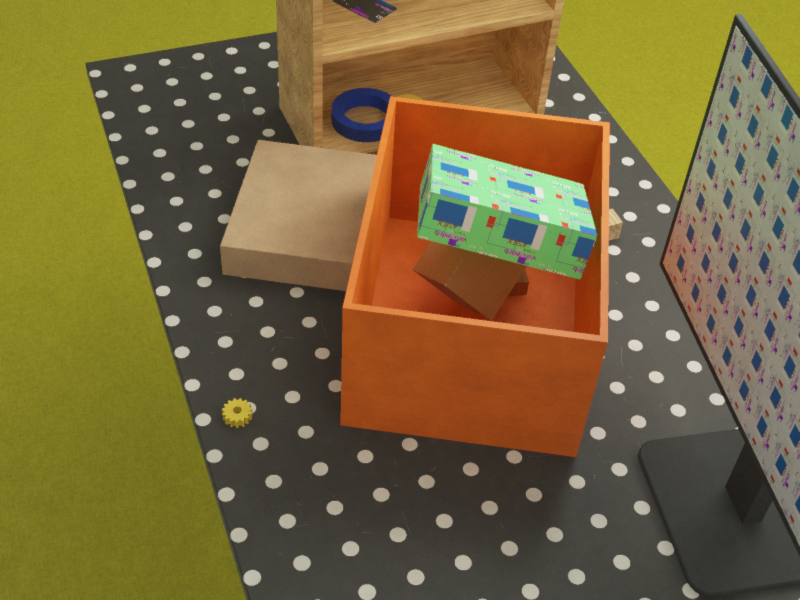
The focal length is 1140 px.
So how much further back is the point at <674, 182> than the gear at pixel <239, 417>, then? Reply in plain English.
The gap is 1.59 meters.
The box at pixel <298, 215> is how far from the camera? Reply in plain English.
I'd estimate 1.63 meters.
Please tell me the depth of the point at <194, 488> as seen from the camera. Reply in plain English.
Approximately 2.30 meters.
How far is the monitor at pixel <739, 333> from where the picture was taken? Reply in plain English.
The depth is 1.30 meters.
